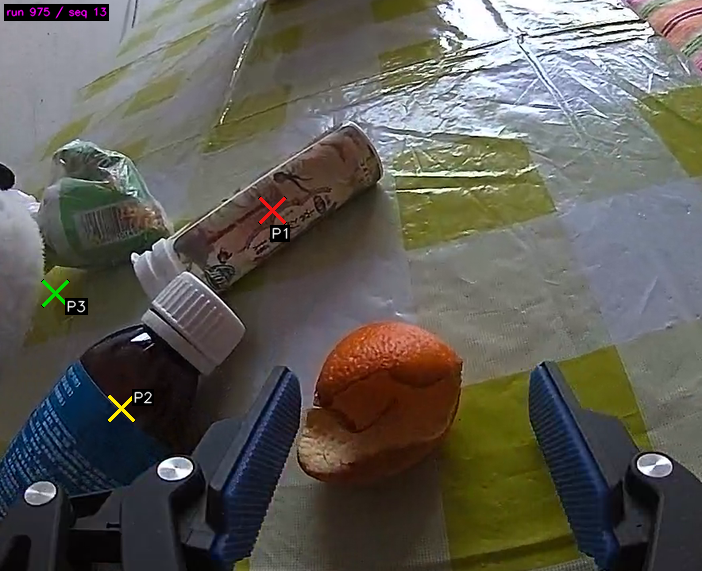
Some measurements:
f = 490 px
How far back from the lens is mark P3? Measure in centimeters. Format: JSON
{"value_cm": 24.3}
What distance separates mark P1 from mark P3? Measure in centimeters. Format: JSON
{"value_cm": 15.9}
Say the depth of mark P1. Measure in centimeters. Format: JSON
{"value_cm": 17.7}
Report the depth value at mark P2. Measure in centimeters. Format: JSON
{"value_cm": 13.4}
